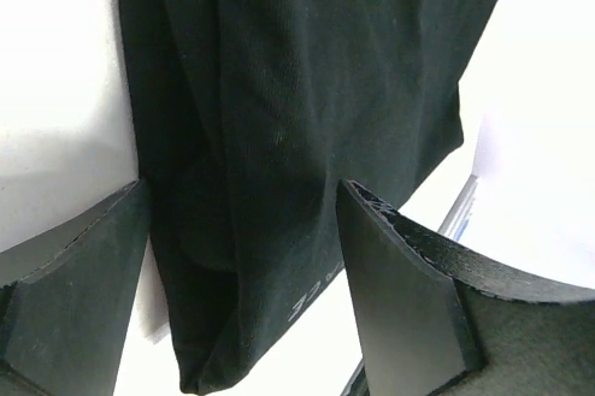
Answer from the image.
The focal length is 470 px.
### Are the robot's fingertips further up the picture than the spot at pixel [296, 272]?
Yes

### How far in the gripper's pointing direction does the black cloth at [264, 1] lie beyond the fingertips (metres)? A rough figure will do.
~0.02 metres

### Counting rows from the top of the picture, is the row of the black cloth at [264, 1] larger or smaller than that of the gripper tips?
Smaller

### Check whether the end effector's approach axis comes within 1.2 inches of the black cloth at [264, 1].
No

